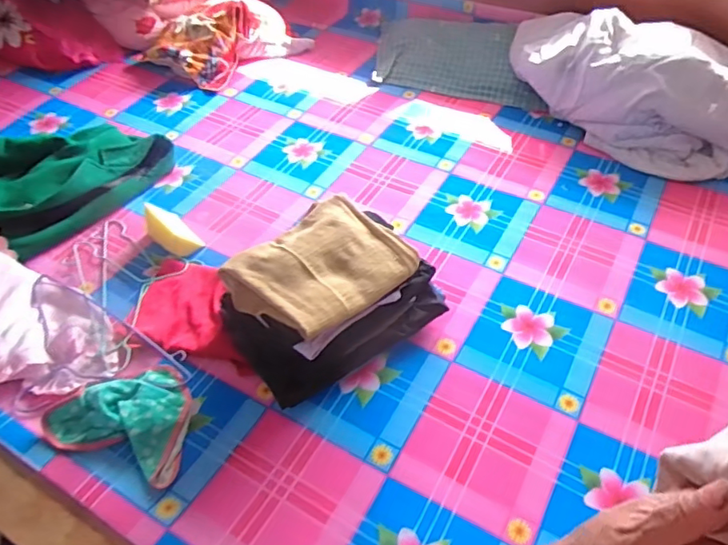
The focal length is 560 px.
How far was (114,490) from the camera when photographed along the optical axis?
0.894m

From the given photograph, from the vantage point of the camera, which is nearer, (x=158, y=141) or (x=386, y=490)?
(x=386, y=490)

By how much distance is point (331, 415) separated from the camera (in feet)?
3.168

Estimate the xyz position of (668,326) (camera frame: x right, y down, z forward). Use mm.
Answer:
(585, 104, 1071)

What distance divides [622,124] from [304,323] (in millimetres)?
964

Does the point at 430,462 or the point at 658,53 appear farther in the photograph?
the point at 658,53

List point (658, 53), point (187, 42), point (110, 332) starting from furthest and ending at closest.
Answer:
point (187, 42)
point (658, 53)
point (110, 332)

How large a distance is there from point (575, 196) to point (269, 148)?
76.4 cm

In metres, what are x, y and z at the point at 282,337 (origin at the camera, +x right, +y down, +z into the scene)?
(-0.138, 0.110, 0.941)

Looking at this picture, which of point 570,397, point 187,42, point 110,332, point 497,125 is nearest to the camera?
point 570,397

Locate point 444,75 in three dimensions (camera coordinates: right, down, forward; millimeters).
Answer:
(236, -579, 1636)

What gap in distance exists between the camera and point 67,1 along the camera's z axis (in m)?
1.688

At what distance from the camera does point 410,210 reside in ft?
4.267

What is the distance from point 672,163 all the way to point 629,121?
0.151 m

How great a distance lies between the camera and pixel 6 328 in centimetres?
109.1

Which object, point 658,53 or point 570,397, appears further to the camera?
point 658,53

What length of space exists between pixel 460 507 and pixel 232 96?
1.256 meters

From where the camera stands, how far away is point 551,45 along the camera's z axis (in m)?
1.462

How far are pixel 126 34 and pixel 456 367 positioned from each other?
1.481 m

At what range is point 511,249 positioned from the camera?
120.5 centimetres

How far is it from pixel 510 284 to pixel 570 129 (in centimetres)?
57.1

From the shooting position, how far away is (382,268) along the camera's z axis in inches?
37.44

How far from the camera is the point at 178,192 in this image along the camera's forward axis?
1380 mm
